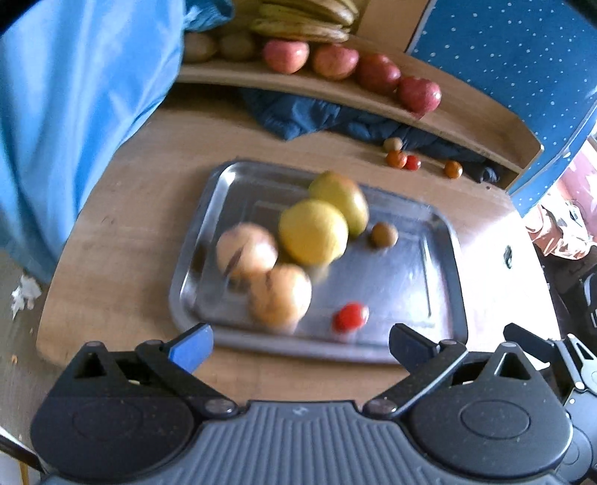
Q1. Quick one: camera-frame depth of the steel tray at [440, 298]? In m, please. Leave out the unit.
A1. 0.284

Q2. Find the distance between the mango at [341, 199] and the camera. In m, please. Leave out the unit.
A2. 0.260

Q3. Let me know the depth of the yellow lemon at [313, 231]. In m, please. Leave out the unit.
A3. 0.231

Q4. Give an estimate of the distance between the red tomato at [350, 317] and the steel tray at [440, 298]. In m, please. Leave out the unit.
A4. 0.128

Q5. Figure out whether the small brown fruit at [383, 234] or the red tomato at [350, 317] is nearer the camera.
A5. red tomato

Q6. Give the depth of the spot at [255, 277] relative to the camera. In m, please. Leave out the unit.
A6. 0.215

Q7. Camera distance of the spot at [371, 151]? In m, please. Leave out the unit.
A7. 0.389

